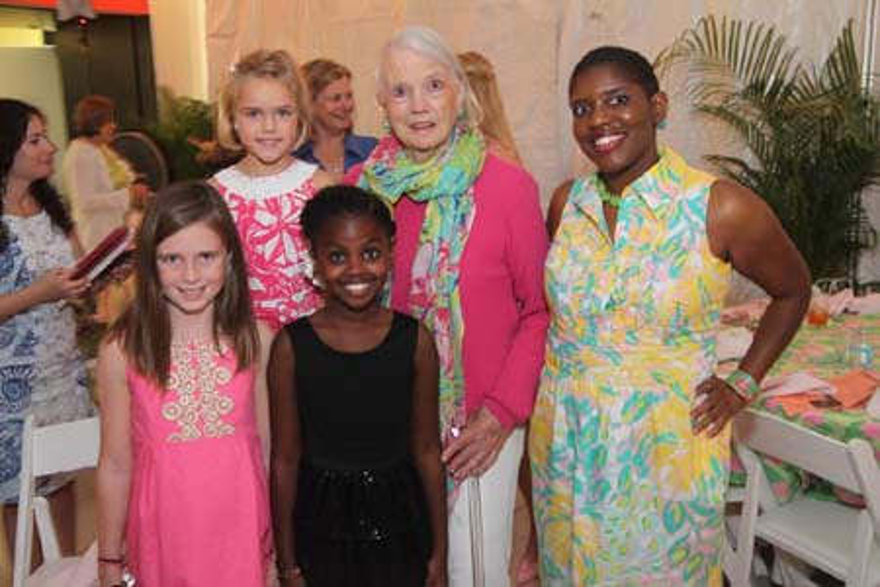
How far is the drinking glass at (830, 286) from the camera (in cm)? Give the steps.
Edge pixels: (814, 285), (851, 283)
Actual span ~ 14.8 cm
Apparent span = sqrt((851 - 814)**2 + (285 - 283)**2) = 37 px
Focal length ~ 840 px
Depth = focal length * actual span / apparent span = 840 * 14.8 / 37 = 336.0 cm
